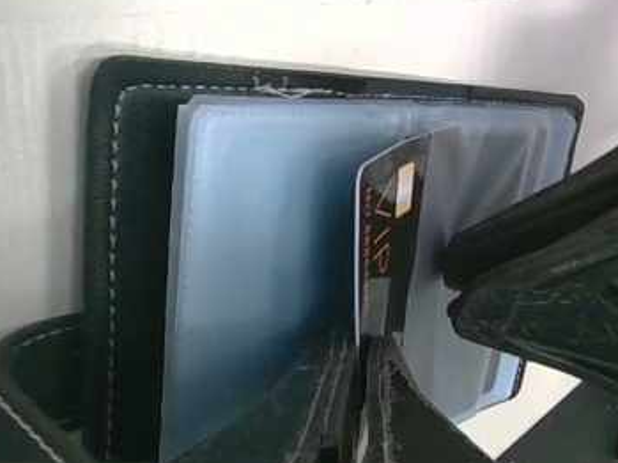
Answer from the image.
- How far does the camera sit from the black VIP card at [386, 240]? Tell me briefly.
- 14.9 centimetres from the camera.
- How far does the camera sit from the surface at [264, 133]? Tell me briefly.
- 11.8 centimetres from the camera.
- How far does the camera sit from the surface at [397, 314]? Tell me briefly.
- 16.3 centimetres from the camera.
